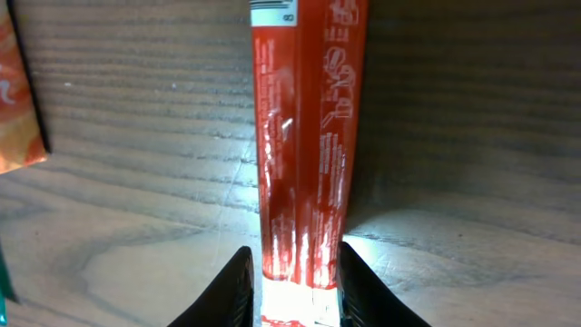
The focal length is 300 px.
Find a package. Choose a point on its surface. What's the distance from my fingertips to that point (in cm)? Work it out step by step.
Where the fingertips would meet: at (287, 270), depth ≈ 9.5 cm
Package: at (307, 31), depth ≈ 7.0 cm
Forward = object depth - fingertip depth = 7.0 - 9.5 = -2.5 cm
Right of the fingertips ≈ 0.5 cm
Down from the fingertips ≈ -6.6 cm
Distance = sqrt(forward^2 + right^2 + down^2) = sqrt((-2.5)^2 + 0.5^2 + (-6.6)^2) = 7.1 cm
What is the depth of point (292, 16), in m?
0.069
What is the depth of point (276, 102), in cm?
7.7
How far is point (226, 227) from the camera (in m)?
0.116
